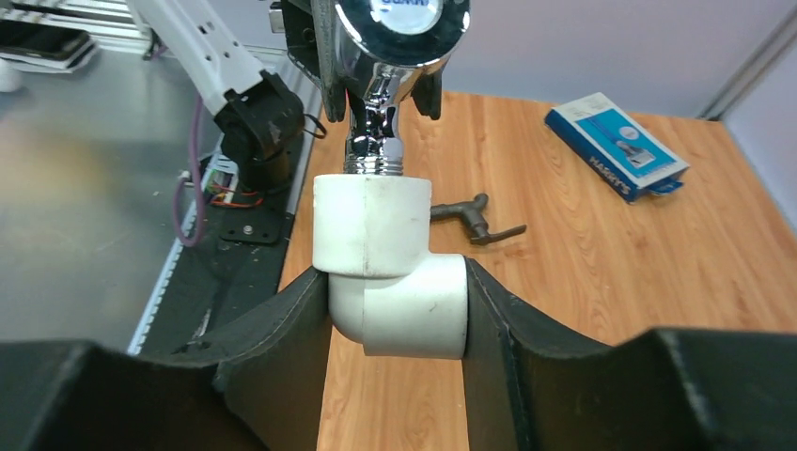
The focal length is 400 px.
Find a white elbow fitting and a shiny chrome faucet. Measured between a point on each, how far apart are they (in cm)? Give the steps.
White elbow fitting: pixel (397, 284), depth ≈ 11.7 cm
Shiny chrome faucet: pixel (397, 35), depth ≈ 8.4 cm
Offset in the image plane ≈ 5.7 cm
Depth offset = 11.7 - 8.4 = 3.3 cm
Distance = √(offset in the image plane² + depth offset²) = √(5.7² + 3.3²) = 6.6 cm
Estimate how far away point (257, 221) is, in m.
0.49
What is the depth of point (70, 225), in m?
0.47
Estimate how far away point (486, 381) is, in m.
0.09
